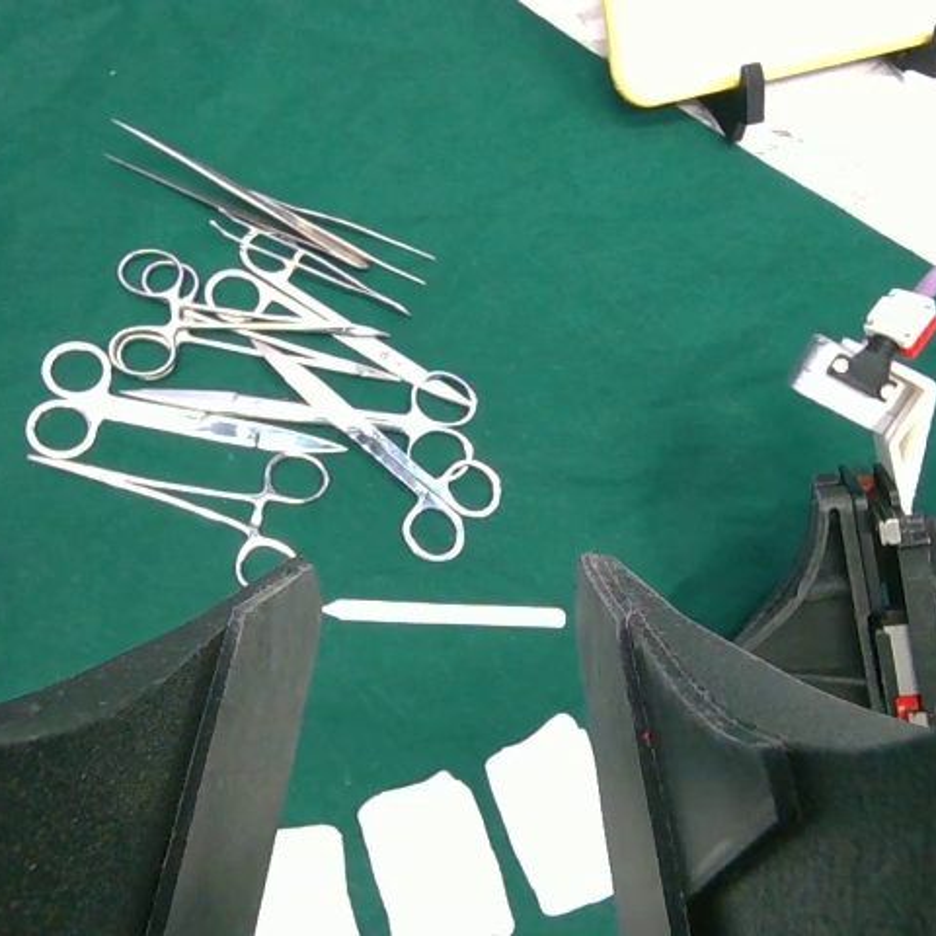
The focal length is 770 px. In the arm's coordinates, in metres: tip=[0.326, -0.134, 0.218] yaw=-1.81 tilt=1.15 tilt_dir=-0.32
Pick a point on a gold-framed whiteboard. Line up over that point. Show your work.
Gold-framed whiteboard: at (677, 49)
Going straight down, the gripper lands at: (377, 639)
Offset right in the picture: about 0.144 m
Offset up in the picture: about 0.303 m
Picture right, in the arm's axes = (cos(yaw), sin(yaw)) = (cos(-1.81), sin(-1.81)) = (-0.237, -0.972)
Picture up, in the arm's axes = (-sin(yaw), cos(yaw)) = (0.972, -0.237)
Move = offset right * picture right + offset up * picture up = 0.144 * (-0.237, -0.972) + 0.303 * (0.972, -0.237) = (0.260, -0.212) m
Goal = tip + move = (0.326, -0.134) + (0.260, -0.212) = (0.586, -0.346) m
Length of the move = sqrt(0.260^2 + (-0.212)^2) = 0.335 m
Lined up to begin with (within 0.02 m)? 0.335 >= 0.02, so no
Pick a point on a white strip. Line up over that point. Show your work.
White strip: at (433, 862)
Going straight down, the gripper lands at: (377, 639)
Offset right in the picture: about 0.027 m
Offset up in the picture: about -0.092 m
Picture right, in the arm's axes = (cos(yaw), sin(yaw)) = (cos(-1.81), sin(-1.81)) = (-0.237, -0.972)
Picture up, in the arm's axes = (-sin(yaw), cos(yaw)) = (0.972, -0.237)
Move = offset right * picture right + offset up * picture up = 0.027 * (-0.237, -0.972) + (-0.092) * (0.972, -0.237) = (-0.096, -0.004) m
Goal = tip + move = (0.326, -0.134) + (-0.096, -0.004) = (0.230, -0.138) m
Length of the move = sqrt((-0.096)^2 + (-0.004)^2) = 0.096 m
Lined up to begin with (within 0.02 m)? 0.096 >= 0.02, so no
